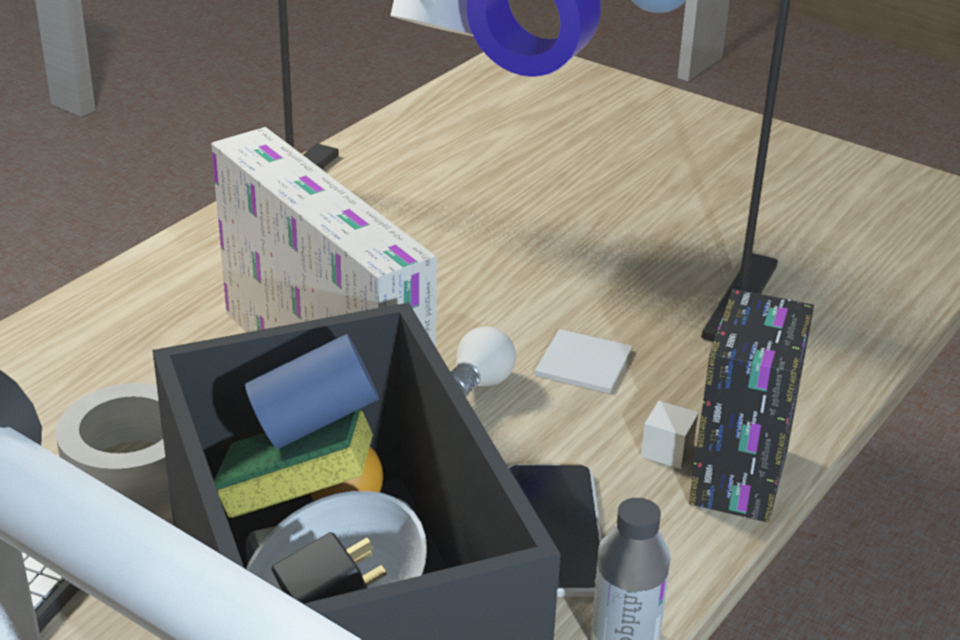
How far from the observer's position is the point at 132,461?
1.184 m

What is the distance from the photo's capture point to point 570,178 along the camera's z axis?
5.527ft

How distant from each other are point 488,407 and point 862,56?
2.876 m

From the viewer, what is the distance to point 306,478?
1068 mm

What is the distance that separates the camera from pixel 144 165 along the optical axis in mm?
3330

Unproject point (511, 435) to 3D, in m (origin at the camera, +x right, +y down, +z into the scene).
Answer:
(0.027, 0.101, 1.299)

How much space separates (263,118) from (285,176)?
229.6 cm

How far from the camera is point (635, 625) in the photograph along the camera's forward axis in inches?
41.63

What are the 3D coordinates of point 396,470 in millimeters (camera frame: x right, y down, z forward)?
(-69, 125, 1239)

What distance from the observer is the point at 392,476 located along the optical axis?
4.071 feet

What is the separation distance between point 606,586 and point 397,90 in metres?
2.751

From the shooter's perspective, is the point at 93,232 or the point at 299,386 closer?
the point at 299,386

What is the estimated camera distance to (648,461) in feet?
4.183

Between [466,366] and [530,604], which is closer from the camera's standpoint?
[530,604]

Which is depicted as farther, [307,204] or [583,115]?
[583,115]

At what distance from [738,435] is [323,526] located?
33.7cm

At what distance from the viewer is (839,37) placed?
401.5cm
